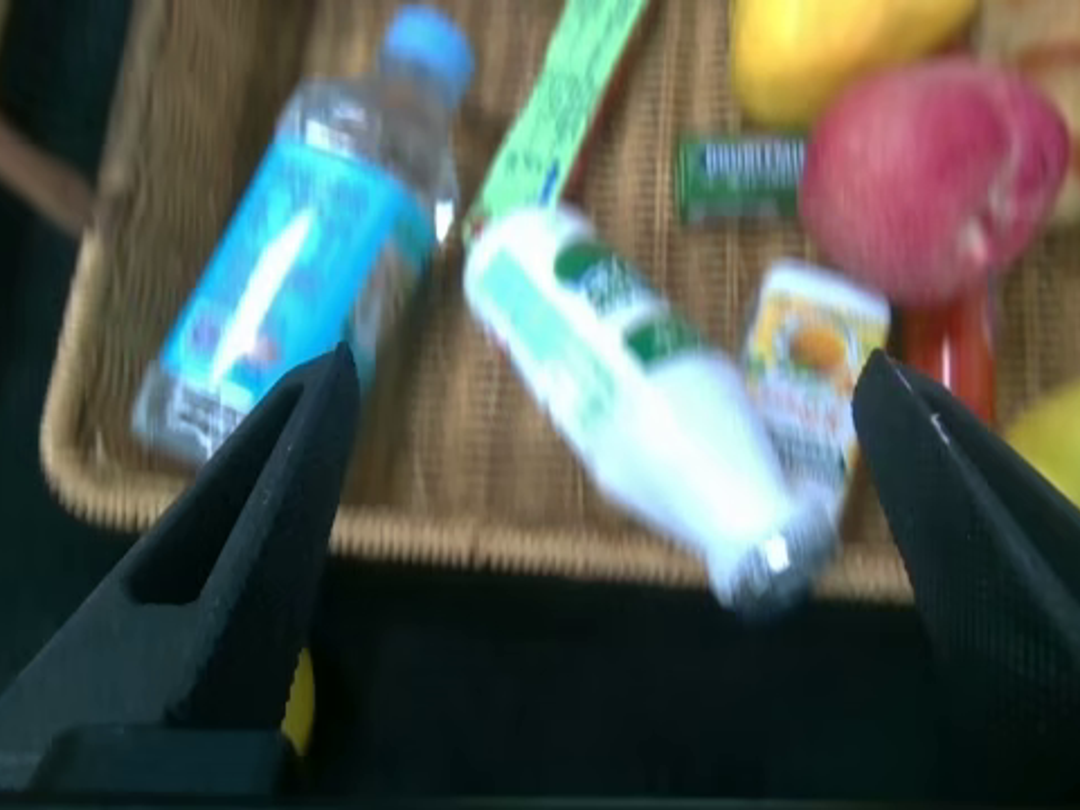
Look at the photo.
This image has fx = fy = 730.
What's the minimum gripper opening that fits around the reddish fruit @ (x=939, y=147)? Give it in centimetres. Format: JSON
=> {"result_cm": 6.9}
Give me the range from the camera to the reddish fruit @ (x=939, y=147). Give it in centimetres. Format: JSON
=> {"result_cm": 19.8}
